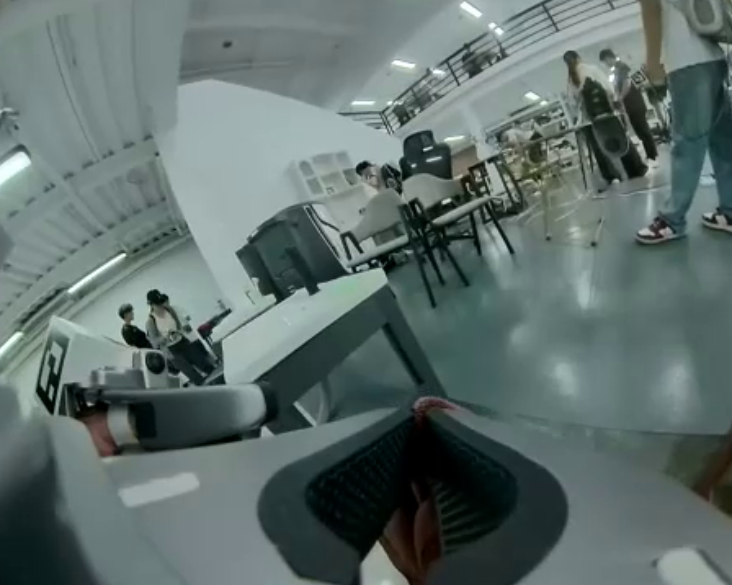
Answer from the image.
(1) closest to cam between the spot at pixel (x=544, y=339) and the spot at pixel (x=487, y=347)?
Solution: spot at pixel (x=544, y=339)
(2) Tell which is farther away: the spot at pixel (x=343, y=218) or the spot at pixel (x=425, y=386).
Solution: spot at pixel (x=343, y=218)
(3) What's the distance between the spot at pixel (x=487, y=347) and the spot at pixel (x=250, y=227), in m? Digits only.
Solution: 2.74
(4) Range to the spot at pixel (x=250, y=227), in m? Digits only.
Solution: 2.73
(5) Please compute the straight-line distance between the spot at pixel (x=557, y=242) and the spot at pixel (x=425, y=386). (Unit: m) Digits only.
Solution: 1.36
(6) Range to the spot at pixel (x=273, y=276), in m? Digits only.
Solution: 2.28
